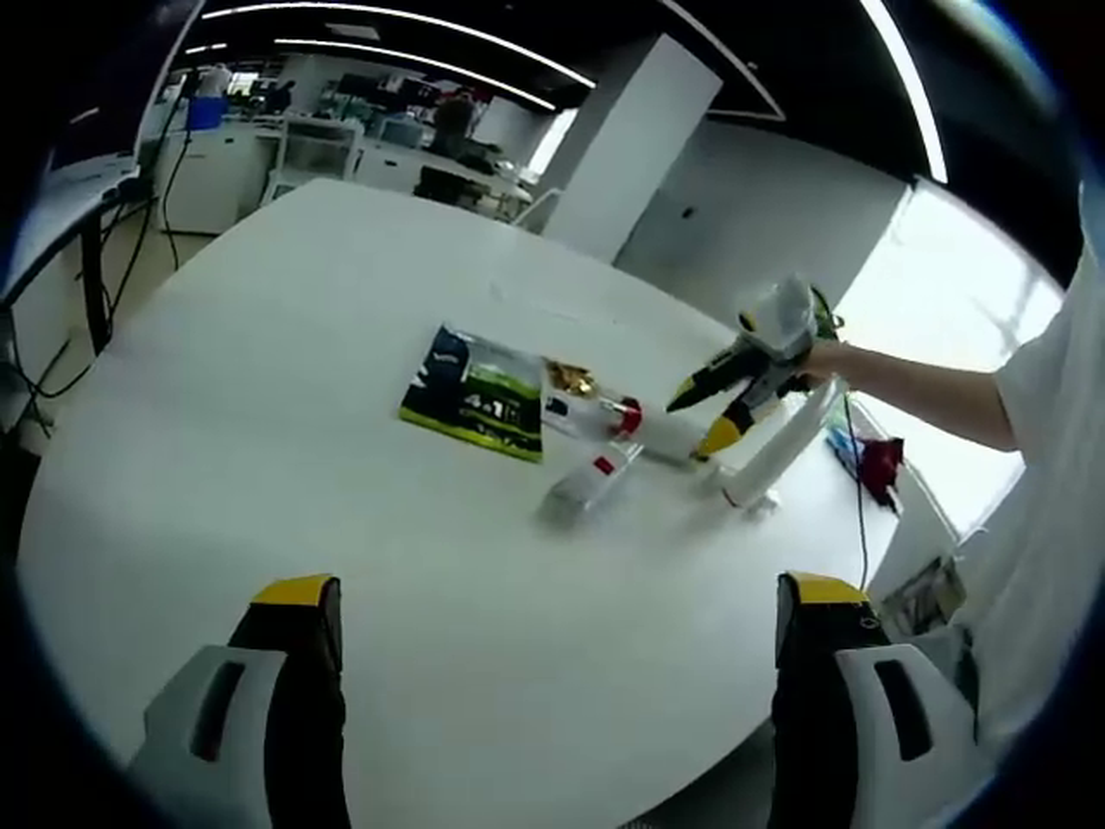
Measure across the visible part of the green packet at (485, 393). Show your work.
True span ≈ 11.6 cm
Edge pixels: (417, 371), (540, 411)
Span in pixels = √((540 − 417)² + (411 − 371)²) = 129 px
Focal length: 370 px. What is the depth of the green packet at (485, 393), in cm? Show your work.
Depth = focal length × true span / span in pixels = 370 × 11.6 / 129 = 33.3 cm
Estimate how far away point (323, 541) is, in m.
0.157
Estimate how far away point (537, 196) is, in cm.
271.6
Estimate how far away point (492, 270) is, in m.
0.588
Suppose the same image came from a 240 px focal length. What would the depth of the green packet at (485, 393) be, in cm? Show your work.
Depth = focal length × true span / span in pixels = 240 × 11.6 / 129 = 21.6 cm
